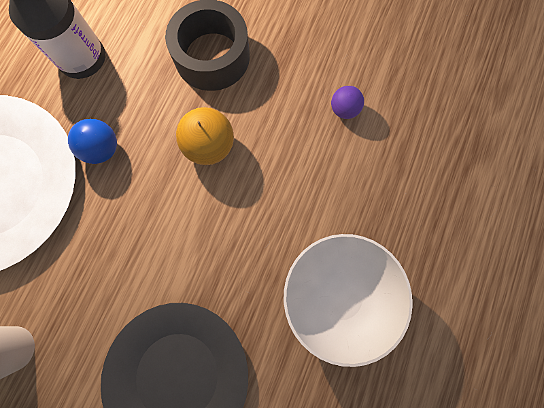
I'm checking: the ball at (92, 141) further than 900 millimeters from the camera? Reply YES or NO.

NO.

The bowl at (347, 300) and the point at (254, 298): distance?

114 millimeters.

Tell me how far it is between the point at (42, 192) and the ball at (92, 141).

108 millimeters.

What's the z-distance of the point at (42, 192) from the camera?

482 millimeters.

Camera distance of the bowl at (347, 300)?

451 millimeters.

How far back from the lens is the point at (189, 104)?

513 millimeters.

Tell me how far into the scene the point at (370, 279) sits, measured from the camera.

452 millimeters.

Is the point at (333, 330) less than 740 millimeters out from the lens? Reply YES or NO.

YES.

